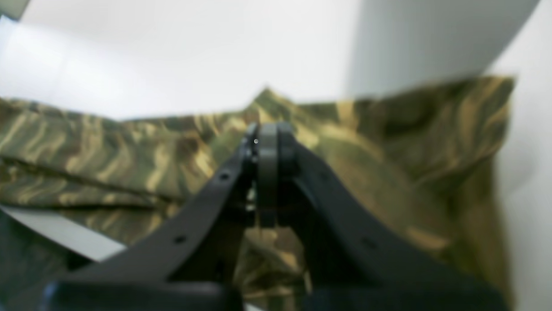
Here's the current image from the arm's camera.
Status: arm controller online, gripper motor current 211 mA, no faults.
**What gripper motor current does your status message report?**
The gripper motor current is reported as 211 mA.

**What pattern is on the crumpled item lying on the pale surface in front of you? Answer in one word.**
Camouflage

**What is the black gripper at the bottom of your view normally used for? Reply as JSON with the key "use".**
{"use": "grasping and holding objects"}

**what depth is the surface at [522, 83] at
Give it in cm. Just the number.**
18.8

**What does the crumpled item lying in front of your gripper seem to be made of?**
It seems to be made of fabric.

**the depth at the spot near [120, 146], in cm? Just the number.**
29.4

